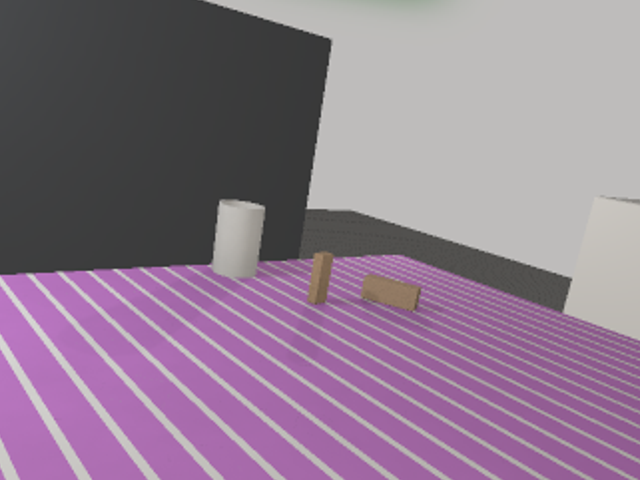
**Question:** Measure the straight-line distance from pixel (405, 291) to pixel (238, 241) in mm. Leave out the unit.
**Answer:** 229

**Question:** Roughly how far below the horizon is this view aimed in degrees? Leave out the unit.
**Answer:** 11

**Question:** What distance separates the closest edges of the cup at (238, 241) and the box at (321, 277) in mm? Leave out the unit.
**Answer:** 105

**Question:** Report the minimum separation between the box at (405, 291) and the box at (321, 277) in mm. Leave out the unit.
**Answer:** 65

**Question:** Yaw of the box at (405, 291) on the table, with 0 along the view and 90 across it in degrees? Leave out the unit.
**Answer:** 69

